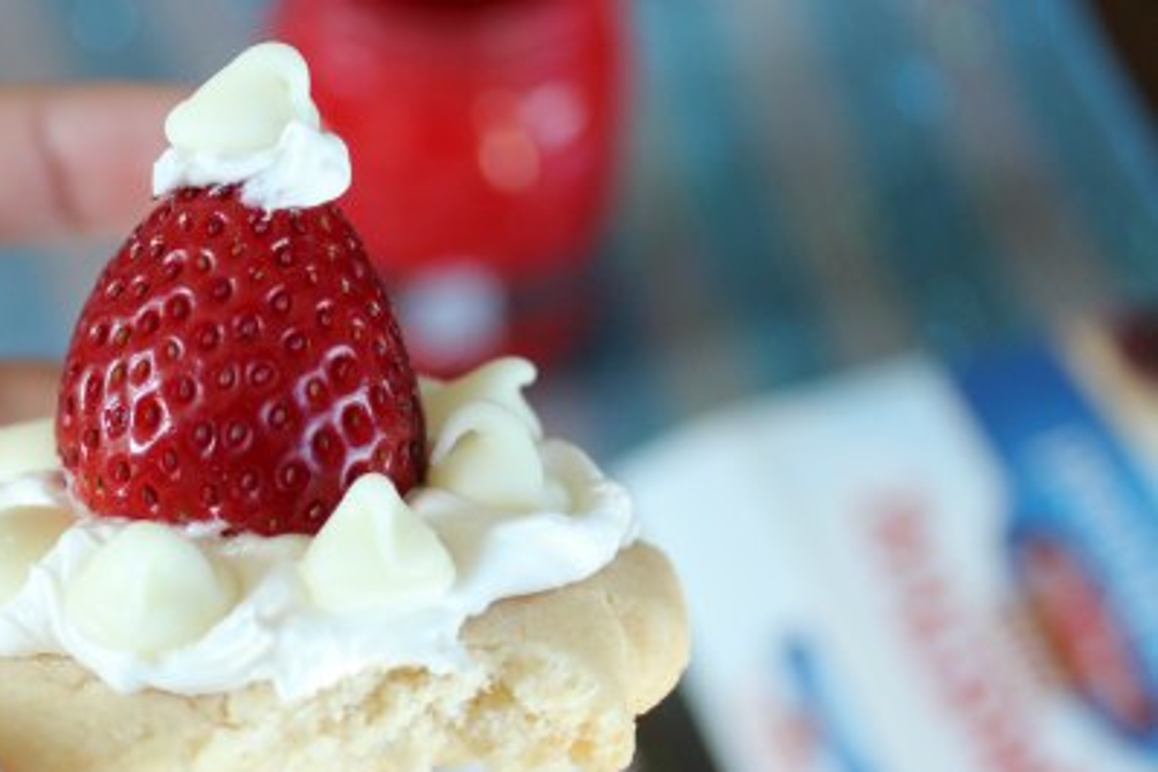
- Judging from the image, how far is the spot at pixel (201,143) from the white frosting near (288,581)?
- 34 mm
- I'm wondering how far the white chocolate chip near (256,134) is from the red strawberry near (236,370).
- 20 mm
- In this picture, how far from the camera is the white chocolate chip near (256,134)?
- 256 mm
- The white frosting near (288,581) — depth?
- 251 mm
